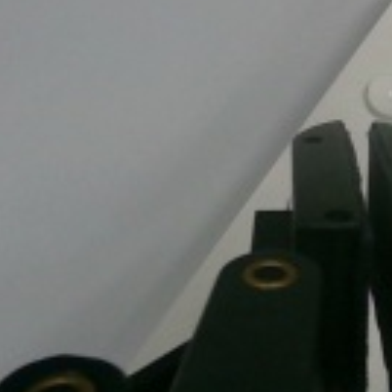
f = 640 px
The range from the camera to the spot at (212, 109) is 0.220 m.
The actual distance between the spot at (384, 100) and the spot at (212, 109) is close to 0.063 m.
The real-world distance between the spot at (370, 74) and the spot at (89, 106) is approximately 0.096 m.
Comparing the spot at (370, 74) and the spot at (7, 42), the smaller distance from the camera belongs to the spot at (370, 74).
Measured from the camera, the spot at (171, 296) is 0.197 m away.
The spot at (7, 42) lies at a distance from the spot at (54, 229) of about 0.074 m.
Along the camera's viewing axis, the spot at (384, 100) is 0.180 m out.
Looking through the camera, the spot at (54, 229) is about 0.210 m away.
